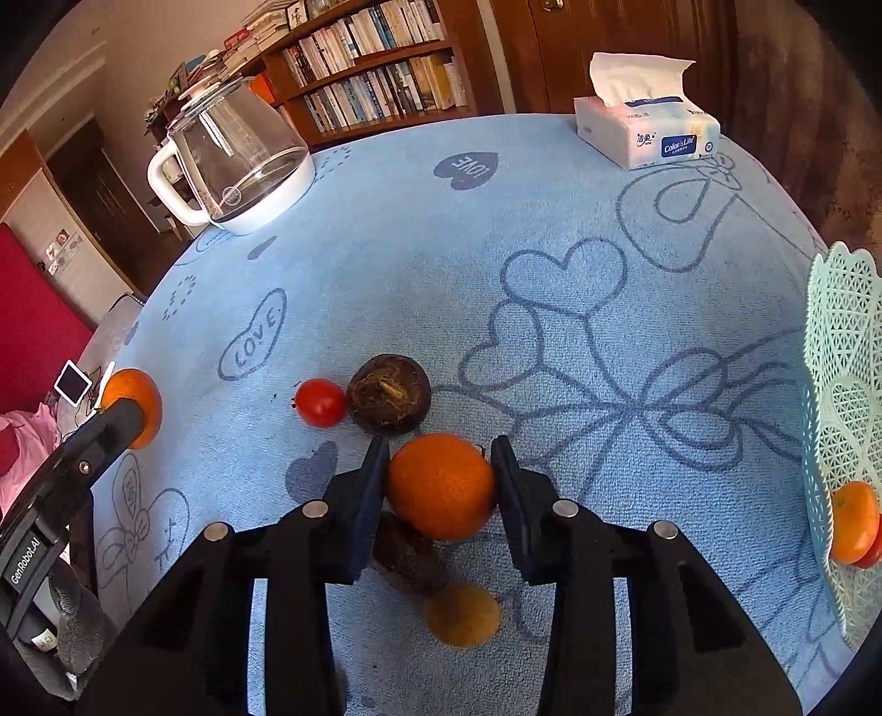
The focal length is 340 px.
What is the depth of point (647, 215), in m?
0.188
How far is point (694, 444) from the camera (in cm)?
11.6
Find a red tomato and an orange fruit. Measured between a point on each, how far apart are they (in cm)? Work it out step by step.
Red tomato: at (320, 401), depth ≈ 15.9 cm
Orange fruit: at (439, 488), depth ≈ 9.8 cm
Gap across the image ≈ 6.1 cm
Depth gap = 15.9 - 9.8 = 6.1 cm
Distance = √(gap across the image² + depth gap²) = √(6.1² + 6.1²) = 8.6 cm
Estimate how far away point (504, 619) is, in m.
0.104
